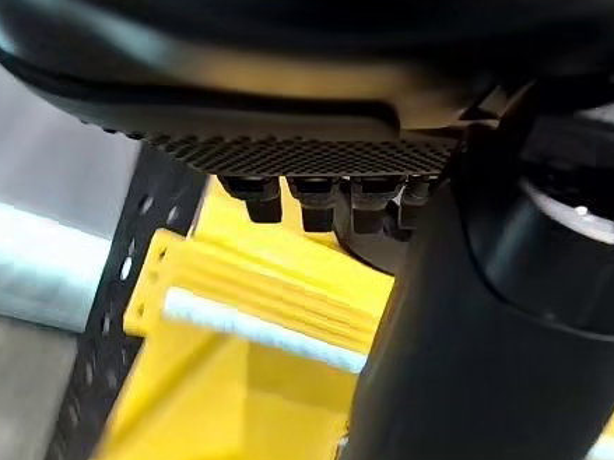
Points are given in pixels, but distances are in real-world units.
- Euclidean distance the point at (x=434, y=264) to the point at (x=407, y=332): 16 mm
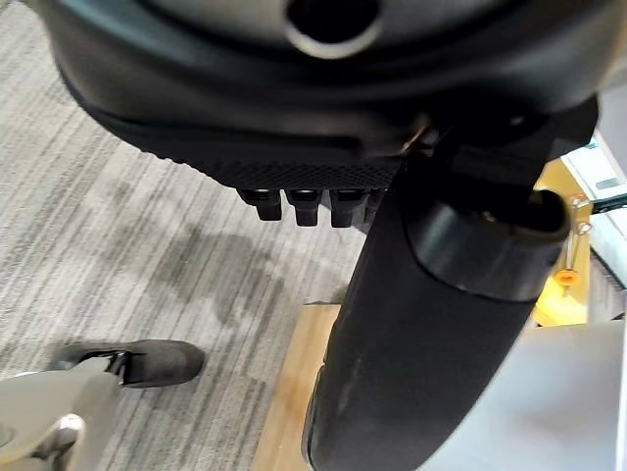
- Euclidean distance the point at (x=68, y=277) to the point at (x=162, y=131): 560 mm
